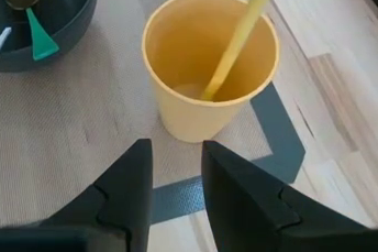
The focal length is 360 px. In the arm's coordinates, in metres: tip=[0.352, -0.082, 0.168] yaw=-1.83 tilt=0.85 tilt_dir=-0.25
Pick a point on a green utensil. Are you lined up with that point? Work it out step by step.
Green utensil: at (41, 37)
Where the gripper would land if lowered vertically: (163, 231)
Gap right in the image ~ -0.083 m
Gap up in the image ~ 0.114 m
Image right, in the arm's axes = (cos(yaw), sin(yaw)) = (cos(-1.83), sin(-1.83)) = (-0.256, -0.967)
Image up, in the arm's axes = (-sin(yaw), cos(yaw)) = (0.967, -0.256)
Move = gap right * image right + gap up * image up = -0.083 * (-0.256, -0.967) + 0.114 * (0.967, -0.256) = (0.131, 0.051) m
Goal = tip + move = (0.352, -0.082) + (0.131, 0.051) = (0.483, -0.031) m
Distance to move = sqrt(0.131**2 + 0.051**2) = 0.141 m
Lined up (within 0.02 m)? 0.141 >= 0.02, so no
